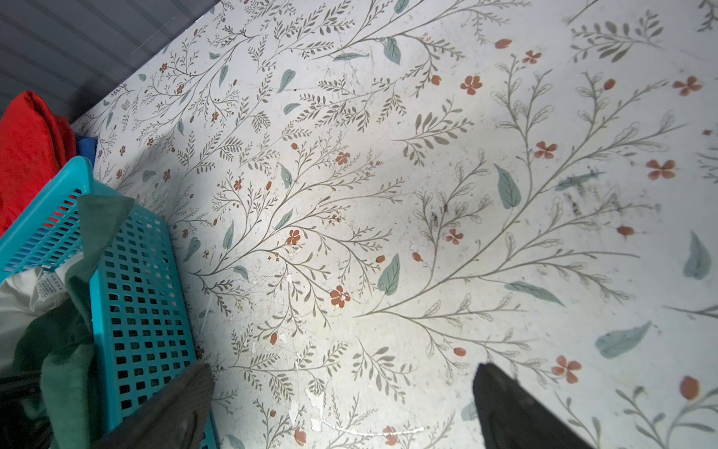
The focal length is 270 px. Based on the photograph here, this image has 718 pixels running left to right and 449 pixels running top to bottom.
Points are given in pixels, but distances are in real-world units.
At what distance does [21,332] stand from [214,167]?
0.977 ft

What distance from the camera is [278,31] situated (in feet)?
1.126

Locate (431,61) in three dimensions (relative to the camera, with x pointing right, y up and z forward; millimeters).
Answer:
(67, 143, 256)

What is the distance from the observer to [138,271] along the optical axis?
265mm

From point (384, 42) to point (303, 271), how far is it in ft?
0.763

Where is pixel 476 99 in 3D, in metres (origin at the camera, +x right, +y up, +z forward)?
(0.098, 0.099, 0.234)

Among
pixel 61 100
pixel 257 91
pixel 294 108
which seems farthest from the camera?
pixel 61 100

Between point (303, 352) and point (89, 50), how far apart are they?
0.625 meters

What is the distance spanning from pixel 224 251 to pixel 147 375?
126 mm

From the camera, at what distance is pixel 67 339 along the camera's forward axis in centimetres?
29.6

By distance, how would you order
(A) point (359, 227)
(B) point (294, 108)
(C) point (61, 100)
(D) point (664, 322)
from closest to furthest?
(D) point (664, 322), (A) point (359, 227), (B) point (294, 108), (C) point (61, 100)

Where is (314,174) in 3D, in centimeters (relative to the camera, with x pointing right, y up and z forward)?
(-4.7, 4.9, 28.0)

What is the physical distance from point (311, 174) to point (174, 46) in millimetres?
374

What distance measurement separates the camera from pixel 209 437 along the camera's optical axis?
0.253 metres

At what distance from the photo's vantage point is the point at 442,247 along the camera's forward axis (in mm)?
221

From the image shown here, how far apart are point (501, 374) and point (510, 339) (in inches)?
4.93

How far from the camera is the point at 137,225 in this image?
294 millimetres

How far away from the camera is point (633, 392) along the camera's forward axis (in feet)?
0.549

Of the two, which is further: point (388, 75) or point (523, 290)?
point (388, 75)

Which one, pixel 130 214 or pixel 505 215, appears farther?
pixel 130 214

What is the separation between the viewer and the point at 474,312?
204 millimetres

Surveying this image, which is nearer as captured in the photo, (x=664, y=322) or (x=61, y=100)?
(x=664, y=322)

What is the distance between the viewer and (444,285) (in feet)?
0.704
